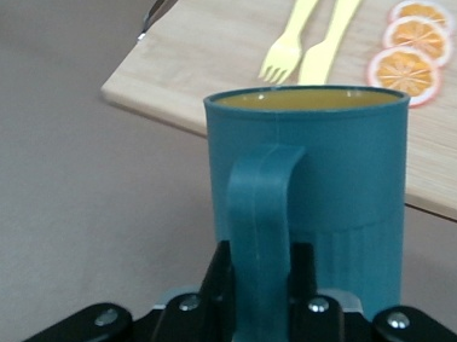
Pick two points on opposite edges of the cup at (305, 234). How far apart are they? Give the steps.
Physical span: about 6.8 cm
Opposite edges: (218, 240), (401, 229)
Apparent span = sqrt((401 - 218)^2 + (240 - 229)^2) = 183 px
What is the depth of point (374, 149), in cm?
15.8
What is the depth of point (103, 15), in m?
0.437
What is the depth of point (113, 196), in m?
0.325
